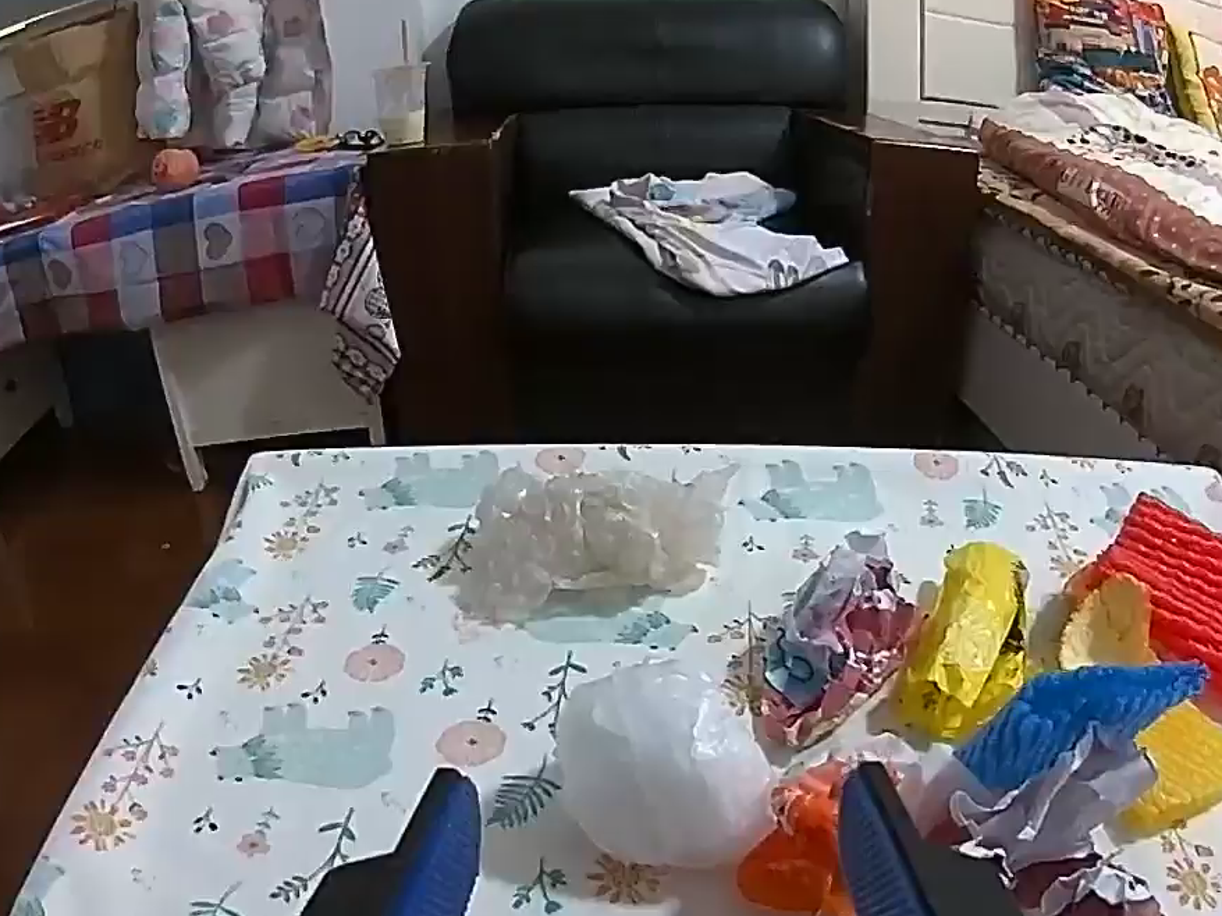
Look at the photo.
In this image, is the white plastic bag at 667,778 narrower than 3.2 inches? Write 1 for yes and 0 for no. 1
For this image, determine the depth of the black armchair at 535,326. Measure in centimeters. From where the picture was taken, the black armchair at 535,326 is about 118 centimeters away.
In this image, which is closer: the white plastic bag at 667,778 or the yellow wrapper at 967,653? Between the white plastic bag at 667,778 and the yellow wrapper at 967,653, the one more in the foreground is the white plastic bag.
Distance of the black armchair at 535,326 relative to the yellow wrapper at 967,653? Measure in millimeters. The distance from the yellow wrapper at 967,653 to the black armchair at 535,326 is 1019 millimeters.
